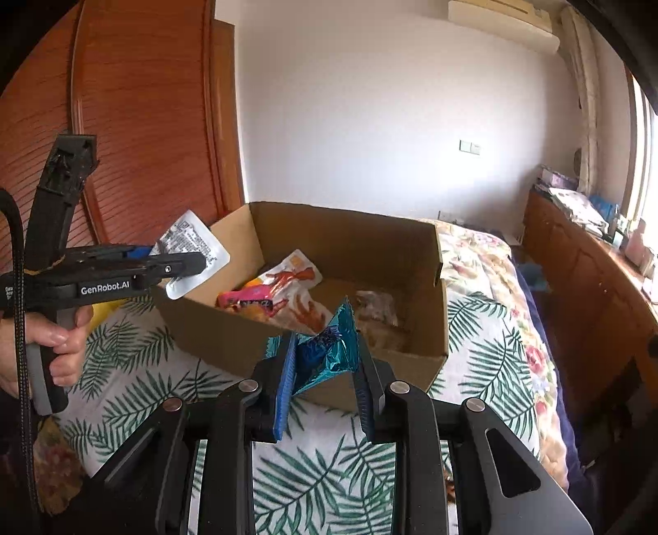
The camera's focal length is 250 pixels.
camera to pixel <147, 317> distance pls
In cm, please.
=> 34.8
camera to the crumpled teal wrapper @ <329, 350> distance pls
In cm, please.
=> 10.7
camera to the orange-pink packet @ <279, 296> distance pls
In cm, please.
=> 37.6
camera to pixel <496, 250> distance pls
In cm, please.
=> 101.6
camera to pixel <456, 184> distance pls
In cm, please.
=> 171.3
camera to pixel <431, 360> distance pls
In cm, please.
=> 15.3
